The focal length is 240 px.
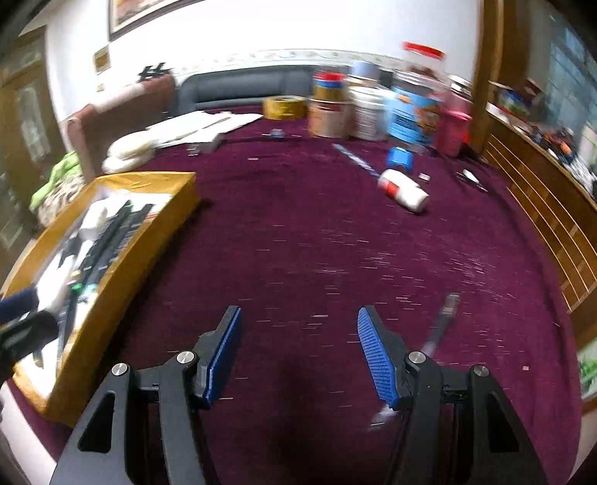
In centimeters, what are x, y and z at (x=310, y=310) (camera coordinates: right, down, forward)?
(0.9, 5.5, 18.5)

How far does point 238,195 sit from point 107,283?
19.5 centimetres

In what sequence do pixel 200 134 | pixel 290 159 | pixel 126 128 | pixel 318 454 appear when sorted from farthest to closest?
pixel 126 128 → pixel 200 134 → pixel 290 159 → pixel 318 454

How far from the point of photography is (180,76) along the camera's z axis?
54.70 inches

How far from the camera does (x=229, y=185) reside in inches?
12.42

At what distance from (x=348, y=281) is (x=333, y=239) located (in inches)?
2.08

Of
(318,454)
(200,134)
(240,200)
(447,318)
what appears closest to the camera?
(318,454)

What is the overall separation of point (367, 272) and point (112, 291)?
0.761 feet

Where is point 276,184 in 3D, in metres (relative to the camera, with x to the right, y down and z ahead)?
(-0.030, -0.078, 0.314)

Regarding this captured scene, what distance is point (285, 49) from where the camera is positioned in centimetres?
124.1

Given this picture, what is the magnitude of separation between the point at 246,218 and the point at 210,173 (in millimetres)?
138

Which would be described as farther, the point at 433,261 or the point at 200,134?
the point at 200,134

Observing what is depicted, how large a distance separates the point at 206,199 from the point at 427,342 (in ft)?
0.976

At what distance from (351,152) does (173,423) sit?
1.395 feet

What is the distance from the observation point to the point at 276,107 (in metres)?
0.524

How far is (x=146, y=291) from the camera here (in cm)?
19.1

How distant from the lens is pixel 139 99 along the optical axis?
3.565 feet

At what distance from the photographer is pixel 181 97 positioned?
130.7 centimetres

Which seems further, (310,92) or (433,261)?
(310,92)

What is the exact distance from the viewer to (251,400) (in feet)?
0.434

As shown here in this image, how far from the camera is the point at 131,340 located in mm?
154

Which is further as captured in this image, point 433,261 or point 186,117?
point 186,117

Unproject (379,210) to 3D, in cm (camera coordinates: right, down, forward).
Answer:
(9.9, -3.9, 27.7)
